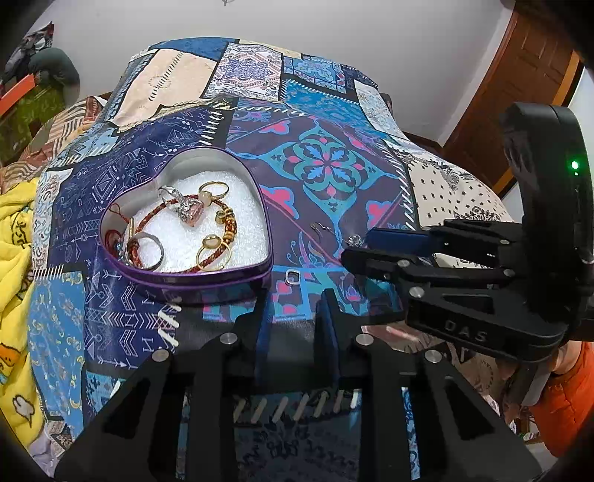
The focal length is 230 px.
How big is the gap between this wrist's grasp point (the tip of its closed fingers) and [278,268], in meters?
0.021

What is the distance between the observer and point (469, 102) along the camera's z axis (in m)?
1.288

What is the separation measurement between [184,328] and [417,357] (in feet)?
0.349

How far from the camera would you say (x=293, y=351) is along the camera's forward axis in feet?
0.353

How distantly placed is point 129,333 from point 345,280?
0.138 meters

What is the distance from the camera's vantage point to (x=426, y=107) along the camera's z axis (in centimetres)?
144.2

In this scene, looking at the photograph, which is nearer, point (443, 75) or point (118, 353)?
point (118, 353)

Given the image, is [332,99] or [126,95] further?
[332,99]

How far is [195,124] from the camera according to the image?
18.5cm

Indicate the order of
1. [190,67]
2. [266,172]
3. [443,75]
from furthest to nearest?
[443,75] > [190,67] > [266,172]

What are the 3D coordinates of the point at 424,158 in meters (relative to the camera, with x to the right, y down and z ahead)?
(0.190, -0.122, 0.292)

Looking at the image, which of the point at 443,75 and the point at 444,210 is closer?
the point at 444,210

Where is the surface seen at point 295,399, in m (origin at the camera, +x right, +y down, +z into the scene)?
(-0.001, 0.077, 0.090)

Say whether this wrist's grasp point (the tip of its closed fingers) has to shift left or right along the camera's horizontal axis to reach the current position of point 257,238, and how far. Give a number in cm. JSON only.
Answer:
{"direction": "left", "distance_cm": 2.0}

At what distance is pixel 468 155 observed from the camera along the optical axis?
4.812 ft

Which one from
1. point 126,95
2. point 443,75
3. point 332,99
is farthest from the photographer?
point 443,75

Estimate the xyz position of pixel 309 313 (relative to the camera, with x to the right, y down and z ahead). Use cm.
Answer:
(0.6, 4.2, 12.4)

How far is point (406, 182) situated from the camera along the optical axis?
224 mm

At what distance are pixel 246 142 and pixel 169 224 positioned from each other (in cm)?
11.1

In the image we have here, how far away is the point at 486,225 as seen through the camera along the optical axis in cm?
12.5

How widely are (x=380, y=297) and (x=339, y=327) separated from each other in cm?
7.7

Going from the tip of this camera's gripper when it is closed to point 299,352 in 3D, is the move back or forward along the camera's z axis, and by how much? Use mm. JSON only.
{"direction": "back", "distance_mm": 22}

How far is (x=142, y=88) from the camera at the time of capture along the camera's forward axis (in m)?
0.294

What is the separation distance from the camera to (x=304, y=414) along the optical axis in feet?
0.279

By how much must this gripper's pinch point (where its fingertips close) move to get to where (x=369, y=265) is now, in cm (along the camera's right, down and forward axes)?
(4.3, -1.9, 0.1)

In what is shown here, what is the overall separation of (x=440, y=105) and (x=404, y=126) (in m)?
0.408

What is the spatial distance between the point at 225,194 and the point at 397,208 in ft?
0.517
